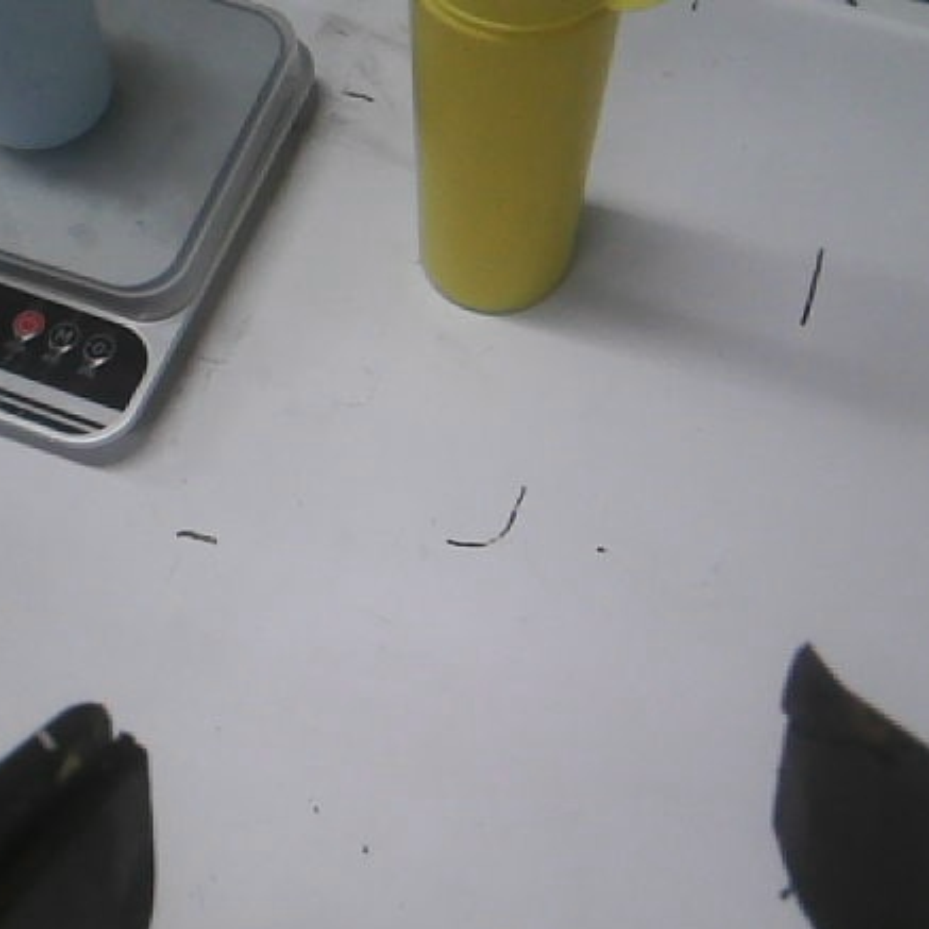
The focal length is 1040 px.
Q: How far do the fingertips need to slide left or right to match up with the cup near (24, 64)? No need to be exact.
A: 6 in left
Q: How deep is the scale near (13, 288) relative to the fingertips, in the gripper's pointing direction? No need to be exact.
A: 12 in
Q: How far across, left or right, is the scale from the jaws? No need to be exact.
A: 6 in left
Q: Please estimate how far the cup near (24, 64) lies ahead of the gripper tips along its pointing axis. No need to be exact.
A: 11 in
